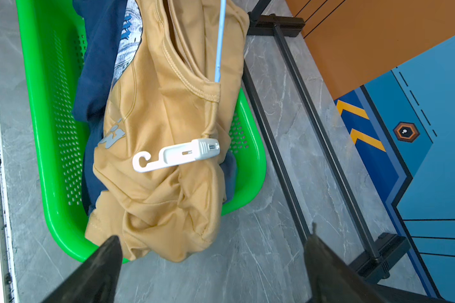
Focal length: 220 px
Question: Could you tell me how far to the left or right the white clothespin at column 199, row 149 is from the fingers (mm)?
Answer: 12 left

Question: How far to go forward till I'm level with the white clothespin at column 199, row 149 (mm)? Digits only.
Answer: 73

